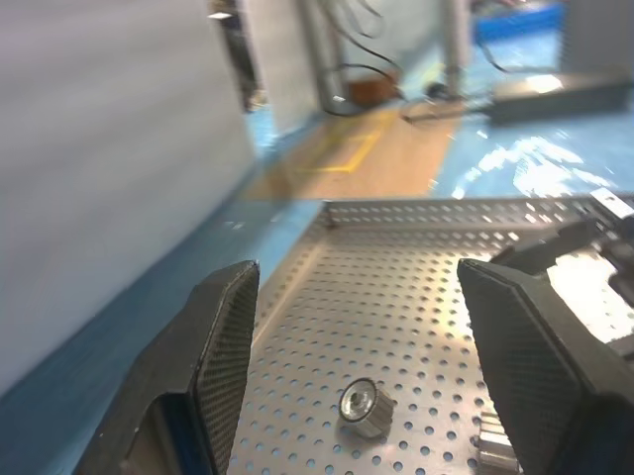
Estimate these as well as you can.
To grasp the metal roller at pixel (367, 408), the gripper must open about 41 millimeters.
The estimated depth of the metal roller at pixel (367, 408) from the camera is 269 millimeters.
